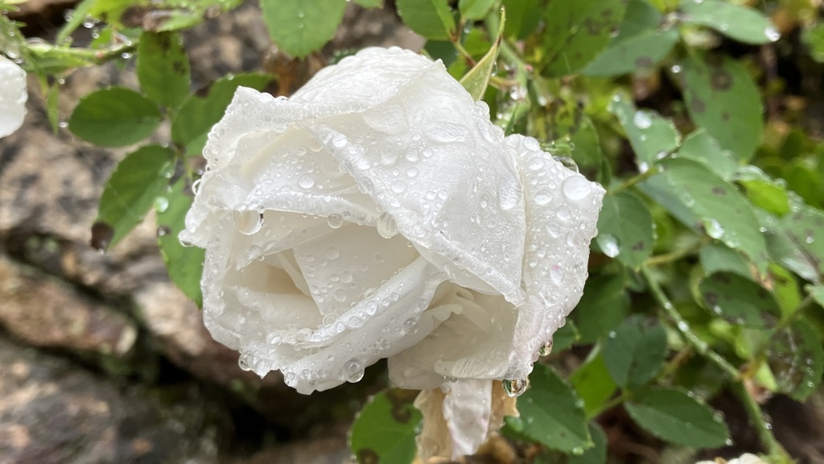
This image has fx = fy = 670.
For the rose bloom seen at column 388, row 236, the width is 5.8 cm.
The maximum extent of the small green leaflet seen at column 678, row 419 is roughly 2.7 cm.
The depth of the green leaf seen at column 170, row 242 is 14.2 cm.
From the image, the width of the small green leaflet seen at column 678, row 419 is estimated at 1.3 cm.
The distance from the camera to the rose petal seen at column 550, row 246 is 9.8 cm.
